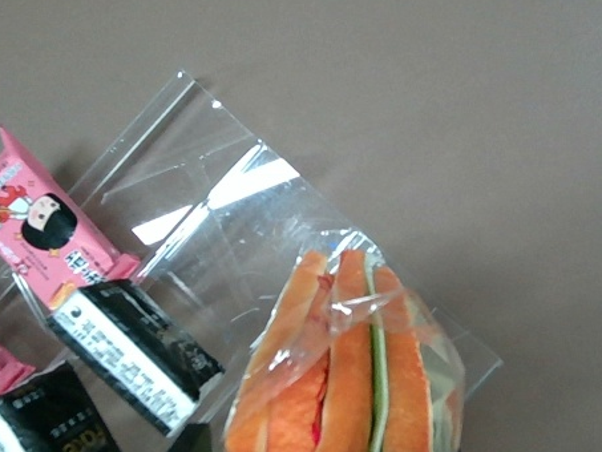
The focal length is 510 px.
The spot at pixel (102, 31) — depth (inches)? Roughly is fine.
15 inches
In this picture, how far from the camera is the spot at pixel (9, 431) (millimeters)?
230 millimeters
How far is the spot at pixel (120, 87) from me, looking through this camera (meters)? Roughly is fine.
0.38 meters
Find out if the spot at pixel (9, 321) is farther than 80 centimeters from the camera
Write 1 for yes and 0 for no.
0
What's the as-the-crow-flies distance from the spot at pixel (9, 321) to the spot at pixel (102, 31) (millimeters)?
217 millimeters
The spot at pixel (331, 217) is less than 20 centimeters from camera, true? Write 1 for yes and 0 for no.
0
